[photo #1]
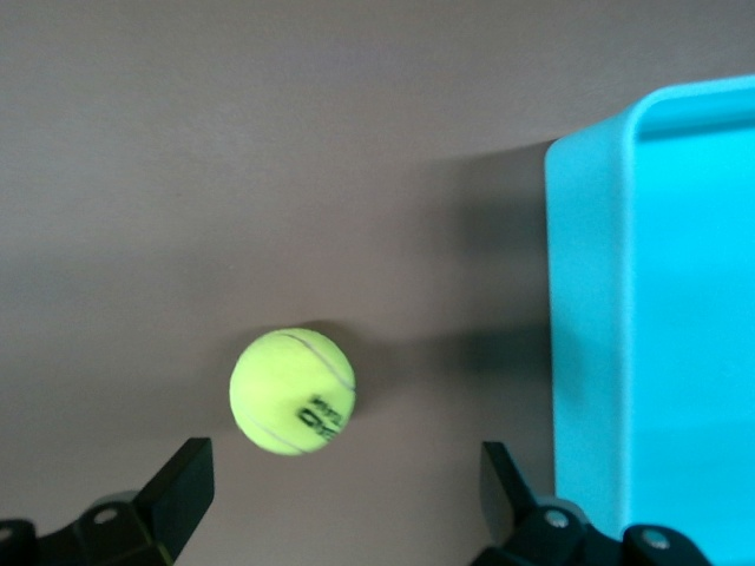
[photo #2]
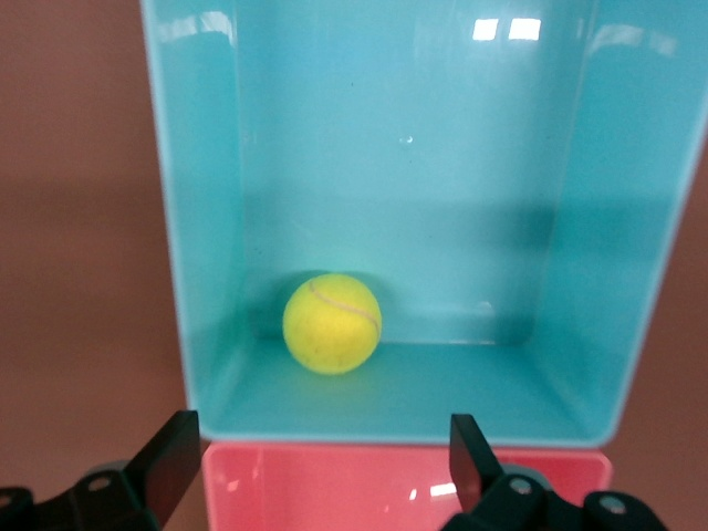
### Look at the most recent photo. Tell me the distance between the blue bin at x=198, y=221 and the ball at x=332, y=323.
Roughly 3.9 inches.

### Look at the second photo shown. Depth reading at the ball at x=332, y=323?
Roughly 10.5 inches.

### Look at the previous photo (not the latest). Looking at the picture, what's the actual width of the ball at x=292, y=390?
Roughly 2.4 inches.

